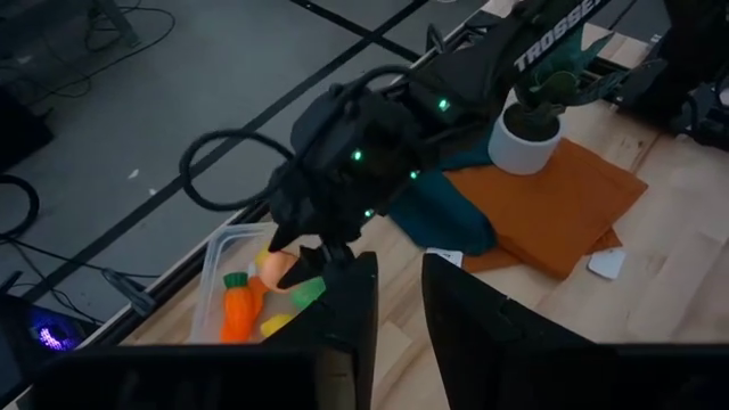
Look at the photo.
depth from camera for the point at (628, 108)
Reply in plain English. Maybe 0.63 m.
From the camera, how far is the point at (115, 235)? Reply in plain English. The point at (115, 235) sits about 1.65 m away.
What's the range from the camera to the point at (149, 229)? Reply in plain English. Maybe 1.65 m.
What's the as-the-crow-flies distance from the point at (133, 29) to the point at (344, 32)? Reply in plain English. That's roughly 1.49 m.
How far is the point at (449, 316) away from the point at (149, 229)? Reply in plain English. I'd say 1.86 m.
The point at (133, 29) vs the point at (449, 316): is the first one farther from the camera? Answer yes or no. yes
